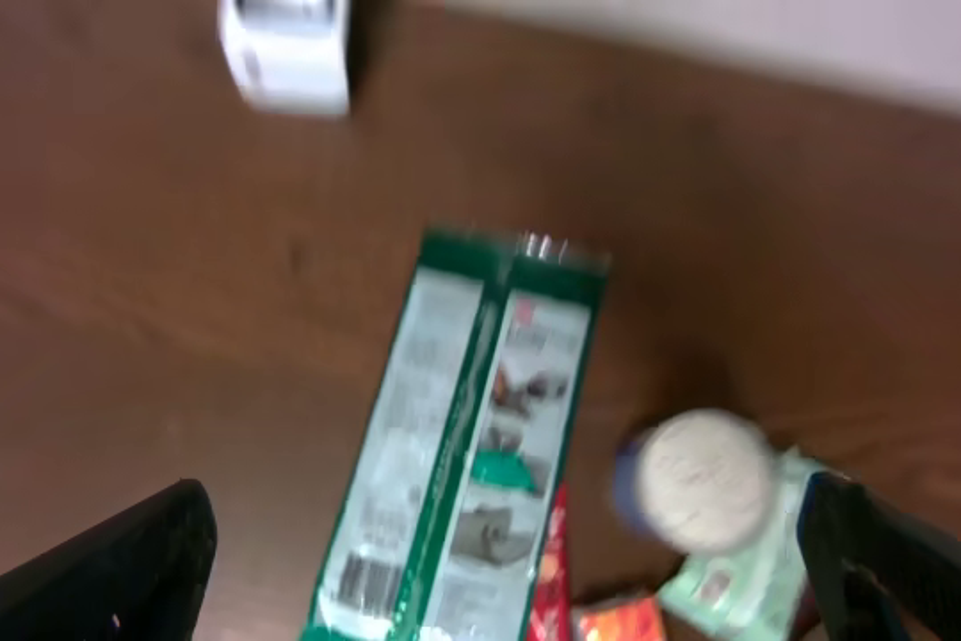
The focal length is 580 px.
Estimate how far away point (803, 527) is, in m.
0.096
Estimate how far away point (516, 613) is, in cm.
36.2
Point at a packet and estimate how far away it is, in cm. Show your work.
Position in the image: (428, 572)
Opposite edges: (369, 426), (559, 469)
Apparent span = √((559 - 369)² + (469 - 426)²) = 195 px
Actual span ≈ 13.1 cm
Depth = focal length × actual span / apparent span = 580 × 13.1 / 195 = 39.0 cm
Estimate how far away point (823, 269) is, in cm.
46.2
